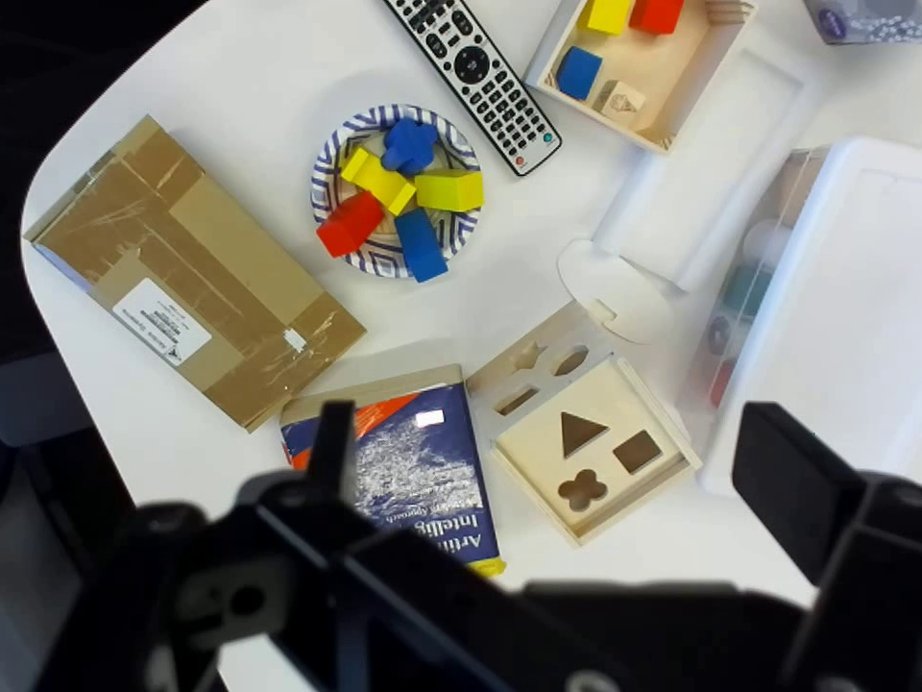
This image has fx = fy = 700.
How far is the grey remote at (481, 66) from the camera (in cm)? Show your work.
Physical size ≈ 4.9 cm
Opposite edges: (452, 89), (499, 53)
Size in pixels = √((499 − 452)² + (89 − 53)²) = 59 px
Distance from the camera = focal length × physical size ÷ size in pixels = 700 × 4.9 ÷ 59 = 58.1 cm
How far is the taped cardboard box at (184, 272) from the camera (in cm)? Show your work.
Physical size ≈ 25.7 cm
Opposite edges: (85, 175), (301, 388)
Size in pixels = √((301 − 85)² + (388 − 175)²) = 303 px
Distance from the camera = focal length × physical size ÷ size in pixels = 700 × 25.7 ÷ 303 = 59.4 cm
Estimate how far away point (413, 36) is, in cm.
58.5
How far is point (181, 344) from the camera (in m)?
0.645
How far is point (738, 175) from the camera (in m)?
0.660
